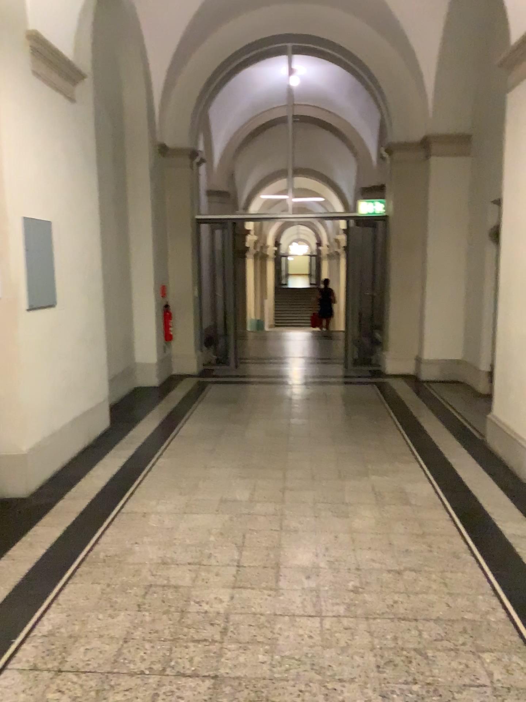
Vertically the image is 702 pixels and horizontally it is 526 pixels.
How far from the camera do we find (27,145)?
380 centimetres

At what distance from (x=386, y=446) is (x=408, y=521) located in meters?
1.39

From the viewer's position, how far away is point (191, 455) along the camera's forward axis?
15.1 ft

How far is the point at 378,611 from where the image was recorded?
8.34ft

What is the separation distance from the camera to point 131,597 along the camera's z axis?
8.70ft

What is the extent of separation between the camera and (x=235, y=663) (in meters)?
2.21

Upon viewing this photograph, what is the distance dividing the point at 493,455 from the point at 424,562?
182 cm

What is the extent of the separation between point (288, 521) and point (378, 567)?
690 millimetres

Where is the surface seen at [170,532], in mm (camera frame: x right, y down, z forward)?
(-523, 1070, 3299)

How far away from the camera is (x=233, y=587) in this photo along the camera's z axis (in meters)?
2.74

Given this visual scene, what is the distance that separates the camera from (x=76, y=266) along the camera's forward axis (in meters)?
4.72

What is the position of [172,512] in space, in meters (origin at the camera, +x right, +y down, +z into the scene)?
(-0.55, 1.04, 3.55)

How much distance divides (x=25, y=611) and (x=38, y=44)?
3550mm

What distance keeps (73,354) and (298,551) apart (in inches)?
100.0

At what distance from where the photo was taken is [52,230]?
13.8 feet

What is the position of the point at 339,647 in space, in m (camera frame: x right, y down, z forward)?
(0.31, 1.21, 2.31)

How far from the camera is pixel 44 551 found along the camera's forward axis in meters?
3.08

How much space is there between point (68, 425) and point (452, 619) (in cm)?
314
